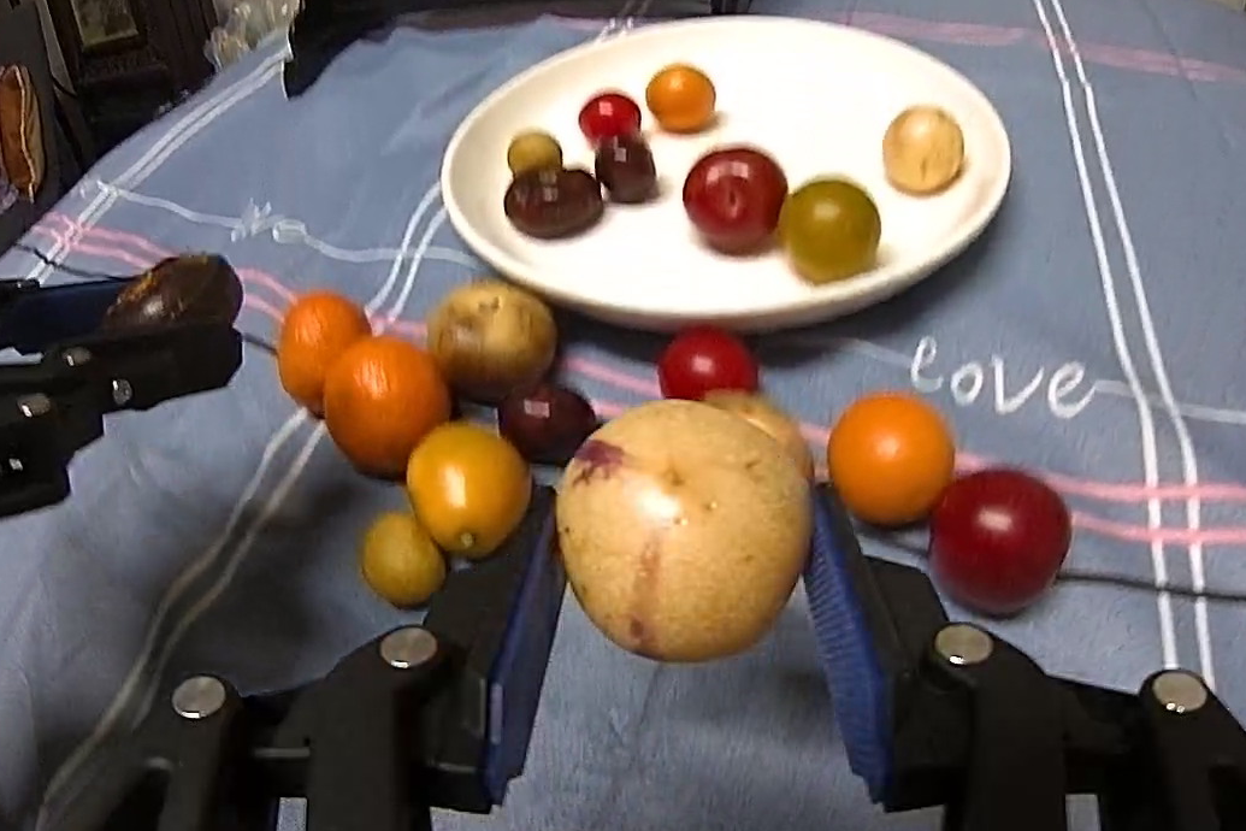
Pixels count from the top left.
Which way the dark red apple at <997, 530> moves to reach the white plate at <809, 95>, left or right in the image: left.
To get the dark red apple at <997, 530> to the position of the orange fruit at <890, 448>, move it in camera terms 0.9 inches left, 0.7 inches up and 1.1 inches forward.
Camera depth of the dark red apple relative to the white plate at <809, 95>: closer.
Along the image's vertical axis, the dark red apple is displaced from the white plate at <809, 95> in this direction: down.
